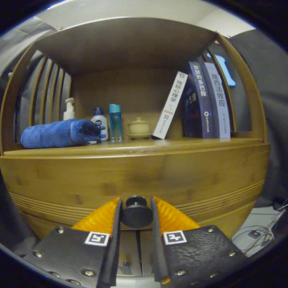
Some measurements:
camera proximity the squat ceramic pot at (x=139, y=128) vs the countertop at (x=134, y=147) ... countertop
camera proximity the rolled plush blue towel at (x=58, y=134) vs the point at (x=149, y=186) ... point at (x=149, y=186)
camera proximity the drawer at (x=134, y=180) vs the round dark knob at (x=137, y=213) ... round dark knob
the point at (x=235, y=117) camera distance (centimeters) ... 28.0
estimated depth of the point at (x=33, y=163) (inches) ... 5.5
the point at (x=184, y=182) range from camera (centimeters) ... 15.7
